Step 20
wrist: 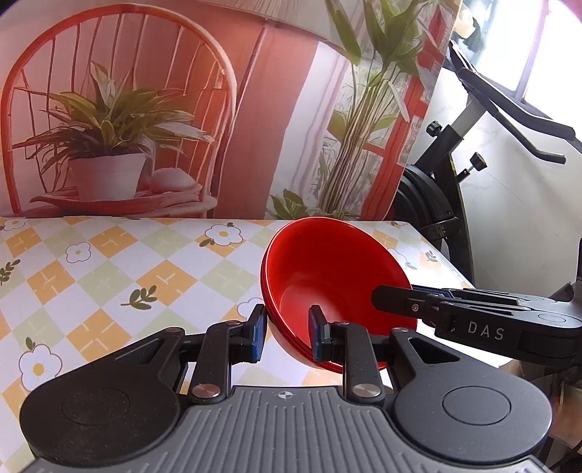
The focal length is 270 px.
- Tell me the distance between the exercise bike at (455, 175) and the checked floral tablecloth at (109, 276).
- 87.0 cm
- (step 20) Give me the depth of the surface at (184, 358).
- 9.0 cm
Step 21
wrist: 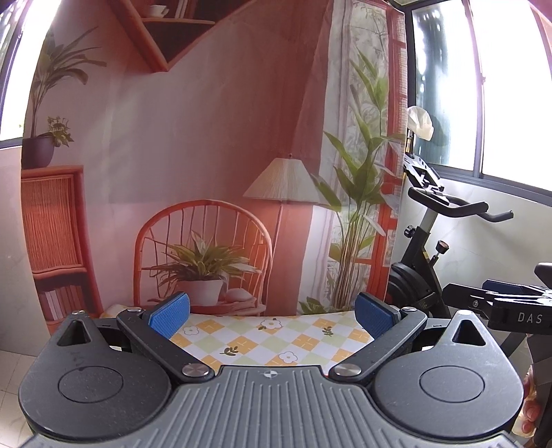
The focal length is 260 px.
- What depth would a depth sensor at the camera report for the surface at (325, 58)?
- 66.5 cm
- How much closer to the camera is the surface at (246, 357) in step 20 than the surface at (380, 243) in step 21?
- 83.9 cm
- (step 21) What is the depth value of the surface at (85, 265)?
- 59.9 cm
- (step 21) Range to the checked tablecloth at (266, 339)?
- 62.8 cm
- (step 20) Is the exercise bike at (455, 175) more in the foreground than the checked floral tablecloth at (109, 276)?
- No
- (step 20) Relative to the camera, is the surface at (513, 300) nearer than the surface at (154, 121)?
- Yes
